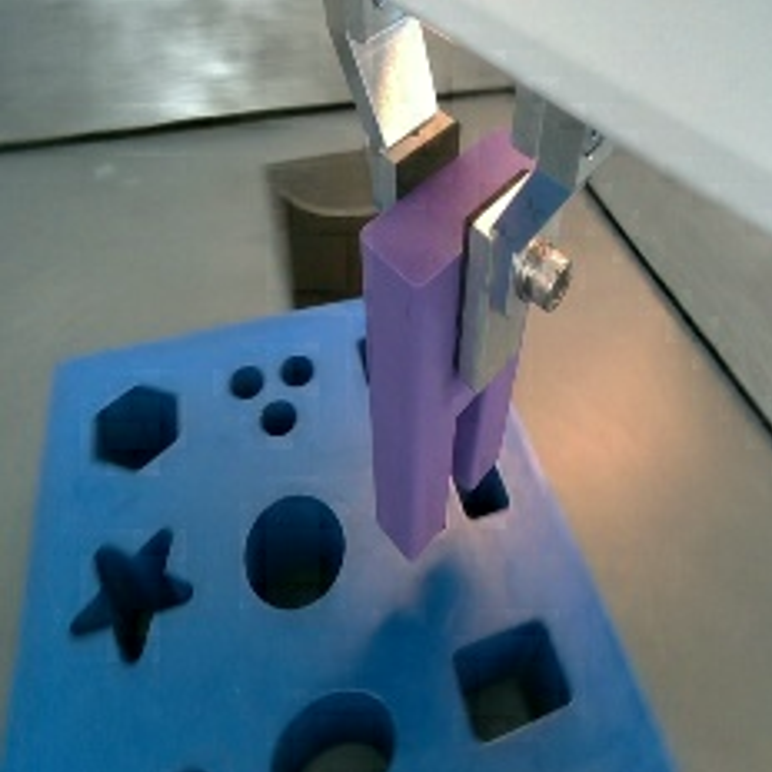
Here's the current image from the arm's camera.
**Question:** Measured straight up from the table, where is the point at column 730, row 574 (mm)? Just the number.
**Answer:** 0

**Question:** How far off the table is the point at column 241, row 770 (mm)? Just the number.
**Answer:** 51

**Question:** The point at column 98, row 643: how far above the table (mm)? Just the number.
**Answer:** 51

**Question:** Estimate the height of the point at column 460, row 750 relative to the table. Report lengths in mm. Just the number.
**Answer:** 50

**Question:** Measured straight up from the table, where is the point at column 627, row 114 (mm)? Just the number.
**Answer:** 221

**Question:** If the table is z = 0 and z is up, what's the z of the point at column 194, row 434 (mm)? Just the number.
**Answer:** 50

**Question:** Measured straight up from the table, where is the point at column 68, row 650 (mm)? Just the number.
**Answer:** 50

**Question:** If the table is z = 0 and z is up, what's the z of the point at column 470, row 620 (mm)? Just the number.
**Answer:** 50

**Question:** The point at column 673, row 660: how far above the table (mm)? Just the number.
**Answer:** 0

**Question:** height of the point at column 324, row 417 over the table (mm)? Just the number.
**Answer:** 49

